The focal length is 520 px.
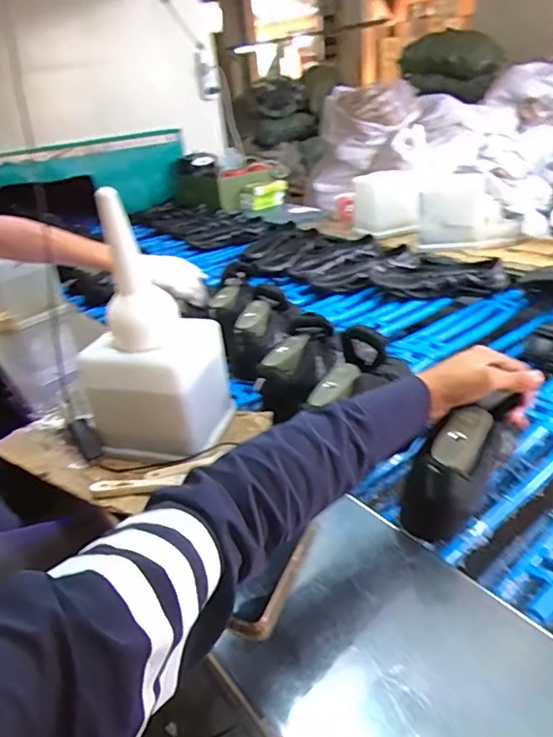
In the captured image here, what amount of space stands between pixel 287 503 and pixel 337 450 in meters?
0.072

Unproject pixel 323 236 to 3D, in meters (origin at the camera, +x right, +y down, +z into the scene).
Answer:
(0.142, -0.396, 1.553)

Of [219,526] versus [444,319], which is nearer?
[219,526]

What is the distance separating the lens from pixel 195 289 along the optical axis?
40.37 inches

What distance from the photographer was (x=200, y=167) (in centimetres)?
206.8

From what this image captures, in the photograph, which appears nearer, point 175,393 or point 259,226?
point 175,393

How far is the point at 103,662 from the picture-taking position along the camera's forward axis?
0.261 meters

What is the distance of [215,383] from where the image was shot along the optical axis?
0.731 m

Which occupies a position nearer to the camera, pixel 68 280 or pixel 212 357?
pixel 212 357

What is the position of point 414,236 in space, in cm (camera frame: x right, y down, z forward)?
(36.9, -35.3, 138.4)

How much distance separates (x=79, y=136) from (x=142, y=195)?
0.386 metres

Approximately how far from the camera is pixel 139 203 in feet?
6.661

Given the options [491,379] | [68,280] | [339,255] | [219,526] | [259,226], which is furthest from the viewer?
[259,226]

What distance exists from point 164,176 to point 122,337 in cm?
156.8

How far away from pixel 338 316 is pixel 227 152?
1299 mm

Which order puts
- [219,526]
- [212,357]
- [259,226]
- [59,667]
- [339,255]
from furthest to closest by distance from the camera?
1. [259,226]
2. [339,255]
3. [212,357]
4. [219,526]
5. [59,667]

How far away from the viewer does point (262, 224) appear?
175.2 centimetres

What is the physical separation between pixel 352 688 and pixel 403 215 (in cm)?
125.5

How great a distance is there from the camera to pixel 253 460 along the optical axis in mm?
426

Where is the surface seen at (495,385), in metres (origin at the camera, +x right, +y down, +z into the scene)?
(0.225, 0.018, 0.531)

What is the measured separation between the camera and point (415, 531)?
0.560m

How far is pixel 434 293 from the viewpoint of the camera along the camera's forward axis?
115.8cm

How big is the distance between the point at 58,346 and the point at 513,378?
3.281 ft
